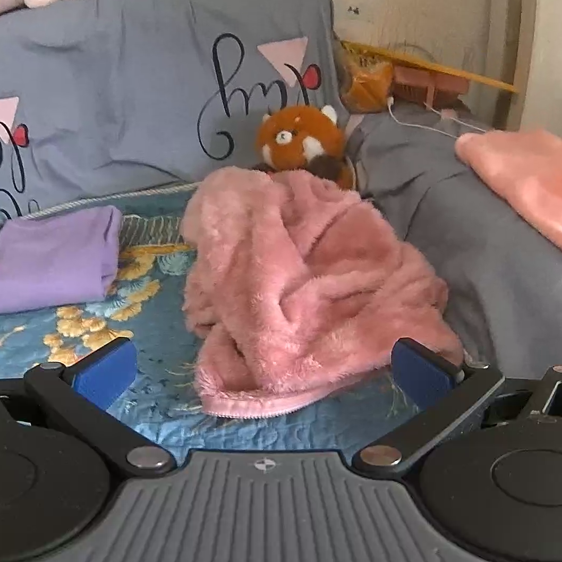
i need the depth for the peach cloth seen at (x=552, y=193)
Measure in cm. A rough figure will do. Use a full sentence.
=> The distance from the camera to the peach cloth seen at (x=552, y=193) is 40 centimeters.
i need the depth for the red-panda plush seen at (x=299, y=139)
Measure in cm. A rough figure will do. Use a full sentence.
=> The distance from the camera to the red-panda plush seen at (x=299, y=139) is 63 centimeters.
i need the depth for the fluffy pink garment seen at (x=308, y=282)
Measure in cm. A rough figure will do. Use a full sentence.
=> The distance from the camera to the fluffy pink garment seen at (x=308, y=282) is 43 centimeters.
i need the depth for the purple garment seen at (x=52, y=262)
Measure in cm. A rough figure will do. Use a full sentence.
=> The distance from the camera to the purple garment seen at (x=52, y=262) is 50 centimeters.
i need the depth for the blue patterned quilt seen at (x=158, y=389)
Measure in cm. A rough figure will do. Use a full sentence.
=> The distance from the camera to the blue patterned quilt seen at (x=158, y=389) is 40 centimeters.
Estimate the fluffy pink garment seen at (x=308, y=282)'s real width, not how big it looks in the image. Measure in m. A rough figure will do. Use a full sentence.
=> In reality, the fluffy pink garment seen at (x=308, y=282) is 0.29 meters wide.
